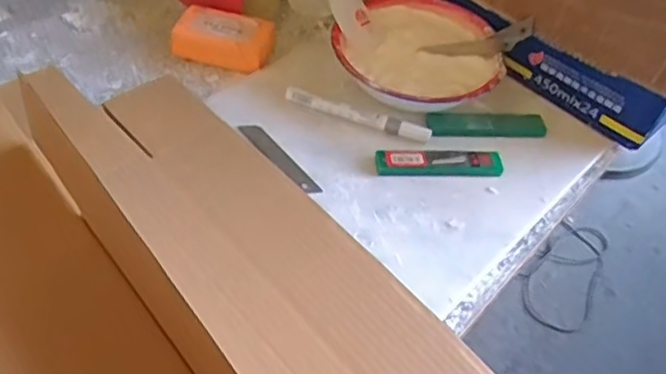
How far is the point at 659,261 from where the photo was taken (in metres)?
1.503

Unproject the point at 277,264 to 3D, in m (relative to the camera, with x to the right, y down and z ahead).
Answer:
(-0.043, 0.060, 0.492)

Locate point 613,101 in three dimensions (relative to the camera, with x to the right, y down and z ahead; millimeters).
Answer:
(267, -81, 606)

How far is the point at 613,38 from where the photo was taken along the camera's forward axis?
57.2 centimetres

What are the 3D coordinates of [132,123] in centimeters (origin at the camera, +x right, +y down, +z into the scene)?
(-18.4, -5.8, 58.3)

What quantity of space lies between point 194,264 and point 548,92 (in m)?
0.405

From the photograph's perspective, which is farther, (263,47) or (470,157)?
(263,47)

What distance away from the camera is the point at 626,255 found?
1509 mm

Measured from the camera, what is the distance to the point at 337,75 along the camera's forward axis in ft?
2.126

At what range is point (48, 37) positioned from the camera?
26.76 inches

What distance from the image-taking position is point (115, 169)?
539 mm

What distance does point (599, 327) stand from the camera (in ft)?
4.539

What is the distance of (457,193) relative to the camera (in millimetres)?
559

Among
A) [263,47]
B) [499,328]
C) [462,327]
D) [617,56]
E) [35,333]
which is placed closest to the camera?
[35,333]

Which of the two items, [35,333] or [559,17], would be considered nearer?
[35,333]

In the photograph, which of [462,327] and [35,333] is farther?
[462,327]

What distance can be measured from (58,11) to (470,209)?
0.510 meters

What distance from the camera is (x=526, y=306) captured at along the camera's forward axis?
1.395m

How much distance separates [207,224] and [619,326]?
3.871ft

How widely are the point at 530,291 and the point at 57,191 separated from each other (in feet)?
3.793

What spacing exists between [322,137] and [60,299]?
0.269 m

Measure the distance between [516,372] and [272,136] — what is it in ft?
3.164

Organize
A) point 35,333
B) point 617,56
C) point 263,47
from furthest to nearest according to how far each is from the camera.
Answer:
point 263,47 → point 617,56 → point 35,333
